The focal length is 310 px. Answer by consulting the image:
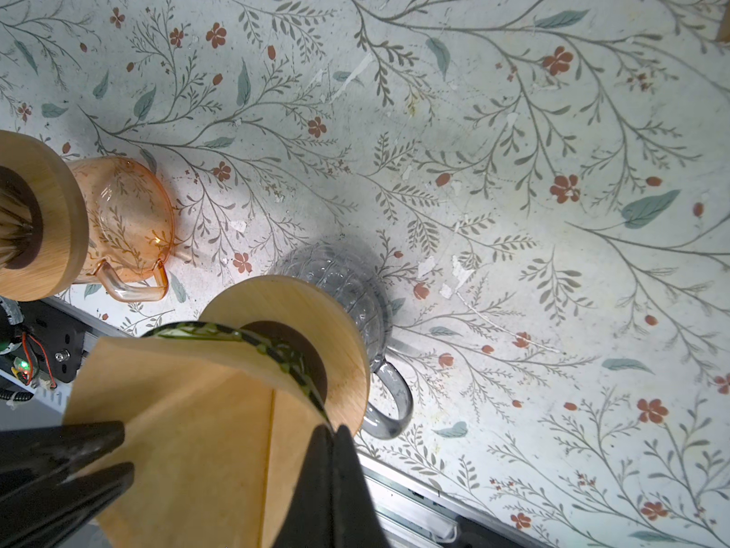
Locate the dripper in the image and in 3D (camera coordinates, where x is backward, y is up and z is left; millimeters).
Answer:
[285,303], at (-147, -14, 39)

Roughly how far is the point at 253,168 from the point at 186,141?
0.065 metres

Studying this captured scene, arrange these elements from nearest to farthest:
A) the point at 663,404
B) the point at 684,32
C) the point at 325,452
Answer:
the point at 325,452 → the point at 684,32 → the point at 663,404

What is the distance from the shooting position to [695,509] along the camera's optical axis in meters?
0.257

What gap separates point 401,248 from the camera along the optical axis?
0.243 metres

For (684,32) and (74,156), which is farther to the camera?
(74,156)

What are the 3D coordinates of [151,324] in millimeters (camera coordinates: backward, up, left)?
(-286, -47, 214)

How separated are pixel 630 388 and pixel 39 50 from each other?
55.3 centimetres

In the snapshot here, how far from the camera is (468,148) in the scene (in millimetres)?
224

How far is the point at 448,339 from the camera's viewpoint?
0.254 metres

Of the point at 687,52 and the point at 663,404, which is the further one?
the point at 663,404

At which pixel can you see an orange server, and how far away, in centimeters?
(133,213), 26.1 centimeters

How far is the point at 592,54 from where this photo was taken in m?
0.206

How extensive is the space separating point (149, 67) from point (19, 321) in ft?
0.955

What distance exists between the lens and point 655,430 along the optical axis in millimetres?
249

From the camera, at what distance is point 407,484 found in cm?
28.6

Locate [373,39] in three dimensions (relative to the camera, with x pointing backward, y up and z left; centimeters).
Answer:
(-21.6, 15.5, -0.5)

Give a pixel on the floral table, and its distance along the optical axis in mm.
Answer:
(526,142), 220 mm

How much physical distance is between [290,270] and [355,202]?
0.073 metres

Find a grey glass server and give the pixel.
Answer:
(366, 294)

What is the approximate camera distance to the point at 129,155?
0.254 meters
